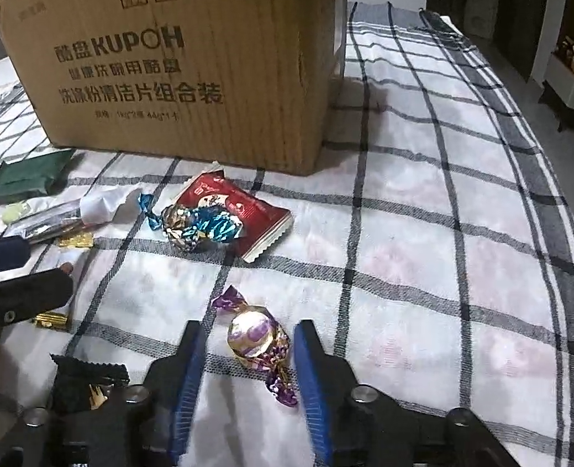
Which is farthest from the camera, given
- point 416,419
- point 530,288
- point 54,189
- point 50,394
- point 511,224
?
point 54,189

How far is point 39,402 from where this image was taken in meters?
0.117

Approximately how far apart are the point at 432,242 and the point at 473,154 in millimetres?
97

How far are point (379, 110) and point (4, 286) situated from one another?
26.7 cm

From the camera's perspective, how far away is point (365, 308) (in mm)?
149

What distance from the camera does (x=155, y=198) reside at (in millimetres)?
200

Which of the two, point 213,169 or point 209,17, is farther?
point 213,169

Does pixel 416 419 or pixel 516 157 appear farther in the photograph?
pixel 516 157

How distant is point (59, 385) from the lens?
0.113 metres

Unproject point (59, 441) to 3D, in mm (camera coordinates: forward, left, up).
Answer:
(56, 52, -50)

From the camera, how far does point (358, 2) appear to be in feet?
1.622

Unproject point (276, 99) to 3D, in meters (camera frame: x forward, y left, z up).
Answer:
(0.162, 0.004, 0.067)

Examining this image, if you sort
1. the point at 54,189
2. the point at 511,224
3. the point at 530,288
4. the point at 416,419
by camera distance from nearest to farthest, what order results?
1. the point at 416,419
2. the point at 530,288
3. the point at 511,224
4. the point at 54,189

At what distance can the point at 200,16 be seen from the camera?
5.21 inches

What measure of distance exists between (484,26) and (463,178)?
11.331ft

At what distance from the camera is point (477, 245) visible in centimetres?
16.8

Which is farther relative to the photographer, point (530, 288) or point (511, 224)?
point (511, 224)

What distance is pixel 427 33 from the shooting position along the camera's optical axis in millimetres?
398

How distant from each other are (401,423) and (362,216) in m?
0.127

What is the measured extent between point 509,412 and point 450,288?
6.8 centimetres

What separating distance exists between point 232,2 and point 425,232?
5.86 inches

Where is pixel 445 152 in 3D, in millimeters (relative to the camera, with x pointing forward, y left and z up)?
(218, -112, 56)

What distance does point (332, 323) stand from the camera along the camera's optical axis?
146 mm
